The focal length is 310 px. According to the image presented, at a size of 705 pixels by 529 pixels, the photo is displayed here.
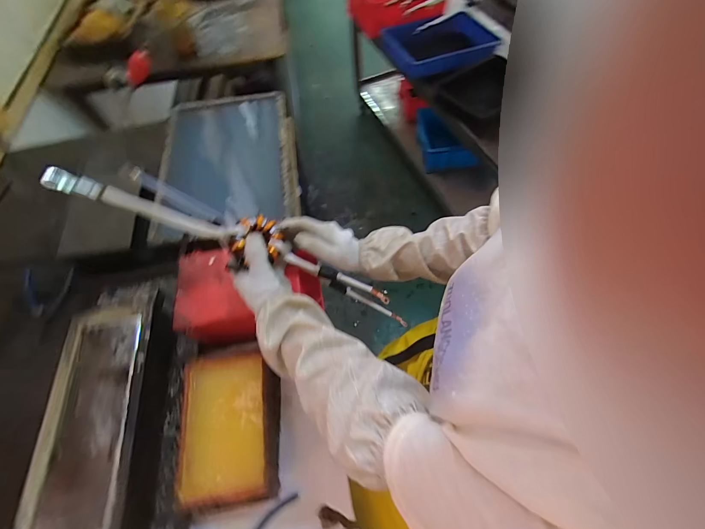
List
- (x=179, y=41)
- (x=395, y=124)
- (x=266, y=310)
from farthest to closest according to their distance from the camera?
1. (x=395, y=124)
2. (x=179, y=41)
3. (x=266, y=310)

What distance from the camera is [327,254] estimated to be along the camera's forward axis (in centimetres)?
50.3

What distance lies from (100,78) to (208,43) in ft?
1.320

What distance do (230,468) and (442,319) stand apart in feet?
1.215

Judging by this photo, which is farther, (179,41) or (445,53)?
(445,53)

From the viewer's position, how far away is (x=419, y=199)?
158.2 centimetres

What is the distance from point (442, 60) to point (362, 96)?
845mm

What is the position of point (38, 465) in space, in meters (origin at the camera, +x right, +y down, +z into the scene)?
(-0.443, 0.284, 0.443)

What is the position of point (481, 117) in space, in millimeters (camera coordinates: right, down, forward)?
(452, -512, 1097)

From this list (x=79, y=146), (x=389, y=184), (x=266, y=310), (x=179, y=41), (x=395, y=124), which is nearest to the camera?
(x=266, y=310)

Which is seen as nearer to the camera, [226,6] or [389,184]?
[226,6]

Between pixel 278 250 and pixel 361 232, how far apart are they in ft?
3.772

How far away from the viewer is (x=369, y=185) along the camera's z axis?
1622 mm

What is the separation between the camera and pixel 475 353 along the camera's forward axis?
0.247 meters

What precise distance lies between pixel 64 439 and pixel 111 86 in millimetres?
1153

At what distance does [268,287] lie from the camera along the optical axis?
17.65 inches

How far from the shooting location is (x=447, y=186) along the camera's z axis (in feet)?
5.102

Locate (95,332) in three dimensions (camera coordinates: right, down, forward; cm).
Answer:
(-42.7, 11.3, 52.2)

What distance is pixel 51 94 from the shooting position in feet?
3.451

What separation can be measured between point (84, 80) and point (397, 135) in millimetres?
1435

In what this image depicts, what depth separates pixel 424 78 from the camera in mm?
1326

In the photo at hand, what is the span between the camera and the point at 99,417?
46.5cm

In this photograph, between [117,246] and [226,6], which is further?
[226,6]
